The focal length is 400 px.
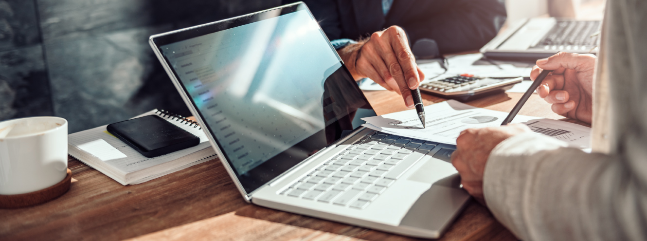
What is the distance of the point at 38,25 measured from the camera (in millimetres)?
1587

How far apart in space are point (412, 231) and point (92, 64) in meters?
1.79

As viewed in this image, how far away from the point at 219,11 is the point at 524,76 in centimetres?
157

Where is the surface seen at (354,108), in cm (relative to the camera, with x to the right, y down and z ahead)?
(6, -2, 73)

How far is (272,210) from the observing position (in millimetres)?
487

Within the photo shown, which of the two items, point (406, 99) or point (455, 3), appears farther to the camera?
point (455, 3)

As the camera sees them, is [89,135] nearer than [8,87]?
Yes

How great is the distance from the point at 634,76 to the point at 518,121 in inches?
15.6

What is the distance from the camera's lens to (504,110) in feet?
2.69

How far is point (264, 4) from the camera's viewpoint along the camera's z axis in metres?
2.26

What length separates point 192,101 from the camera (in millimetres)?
518

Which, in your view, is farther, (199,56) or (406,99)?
(406,99)

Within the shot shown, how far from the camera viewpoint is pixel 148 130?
701 millimetres

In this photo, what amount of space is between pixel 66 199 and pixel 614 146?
0.64 m

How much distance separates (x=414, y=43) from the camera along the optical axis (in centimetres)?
146

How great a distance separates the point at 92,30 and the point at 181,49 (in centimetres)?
147

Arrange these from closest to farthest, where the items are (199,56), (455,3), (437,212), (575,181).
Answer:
(575,181), (437,212), (199,56), (455,3)

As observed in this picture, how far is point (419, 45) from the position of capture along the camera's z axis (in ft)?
4.55

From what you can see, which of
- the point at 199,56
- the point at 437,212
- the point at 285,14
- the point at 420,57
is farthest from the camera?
the point at 420,57

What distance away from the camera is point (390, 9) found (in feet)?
5.65

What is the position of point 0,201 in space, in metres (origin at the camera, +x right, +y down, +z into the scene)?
(-0.40, 0.10, 0.50)

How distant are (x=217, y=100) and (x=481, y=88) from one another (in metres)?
0.62

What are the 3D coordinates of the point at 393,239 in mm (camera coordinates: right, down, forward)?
(71, 121, 408)
